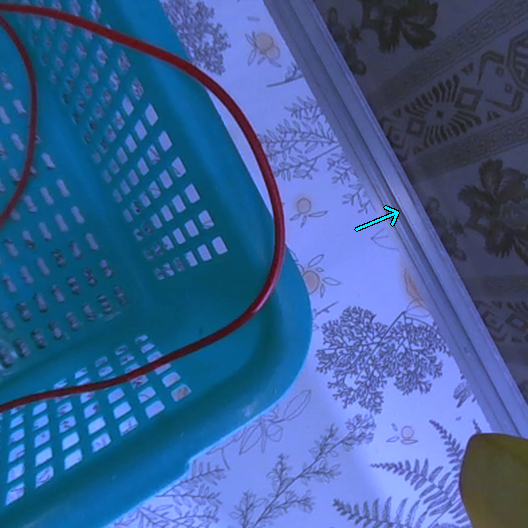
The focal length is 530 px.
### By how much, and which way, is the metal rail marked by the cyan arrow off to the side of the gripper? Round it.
14 cm to the right or so.

